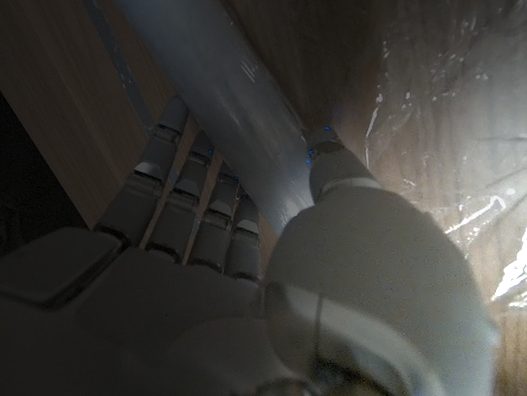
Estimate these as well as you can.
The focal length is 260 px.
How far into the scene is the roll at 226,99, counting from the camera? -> 0.113 meters
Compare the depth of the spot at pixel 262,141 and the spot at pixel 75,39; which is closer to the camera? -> The spot at pixel 262,141
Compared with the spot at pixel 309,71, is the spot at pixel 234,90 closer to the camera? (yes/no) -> Yes
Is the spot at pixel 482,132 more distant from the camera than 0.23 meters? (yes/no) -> No
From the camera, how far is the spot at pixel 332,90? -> 0.133 meters
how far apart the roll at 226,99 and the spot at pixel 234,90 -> 0.005 meters
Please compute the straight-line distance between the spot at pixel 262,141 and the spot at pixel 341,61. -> 0.050 meters
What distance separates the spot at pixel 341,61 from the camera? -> 0.126 meters
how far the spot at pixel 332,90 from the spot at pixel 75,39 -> 0.191 meters
